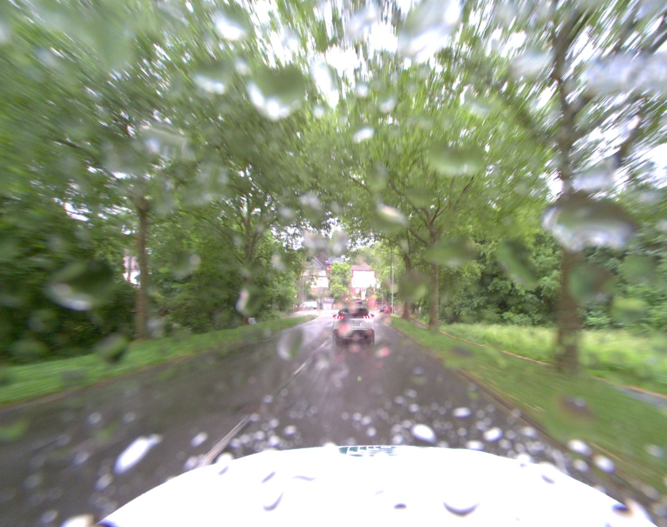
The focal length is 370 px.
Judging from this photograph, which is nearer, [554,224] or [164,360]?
[164,360]

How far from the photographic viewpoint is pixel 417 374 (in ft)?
25.8

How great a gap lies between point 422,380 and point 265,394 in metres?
3.13

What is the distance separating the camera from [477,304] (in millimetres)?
43321

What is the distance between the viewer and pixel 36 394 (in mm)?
6384

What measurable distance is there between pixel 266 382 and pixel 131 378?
363 centimetres

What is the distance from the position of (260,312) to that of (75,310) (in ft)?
76.0

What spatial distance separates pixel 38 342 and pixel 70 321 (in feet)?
9.68

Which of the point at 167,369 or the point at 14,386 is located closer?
the point at 14,386

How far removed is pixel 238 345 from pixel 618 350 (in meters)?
17.5

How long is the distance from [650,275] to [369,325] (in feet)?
91.6

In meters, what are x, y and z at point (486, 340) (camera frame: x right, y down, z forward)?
(12.36, 6.13, 28.09)

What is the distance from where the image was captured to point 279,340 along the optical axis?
16451 mm

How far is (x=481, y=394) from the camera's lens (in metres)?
5.93

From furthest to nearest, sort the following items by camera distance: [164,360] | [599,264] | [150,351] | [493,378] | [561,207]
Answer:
[599,264]
[150,351]
[164,360]
[561,207]
[493,378]

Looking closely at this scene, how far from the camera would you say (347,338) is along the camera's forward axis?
47.2 ft

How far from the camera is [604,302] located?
1282 inches

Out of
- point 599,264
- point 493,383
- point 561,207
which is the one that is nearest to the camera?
point 493,383

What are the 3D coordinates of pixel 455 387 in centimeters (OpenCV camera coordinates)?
(230, 230, 653)

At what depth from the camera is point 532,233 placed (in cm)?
1937

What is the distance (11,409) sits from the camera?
5827mm

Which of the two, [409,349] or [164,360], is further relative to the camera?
[409,349]

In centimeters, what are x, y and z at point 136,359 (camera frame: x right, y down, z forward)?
(-510, 250, 976)
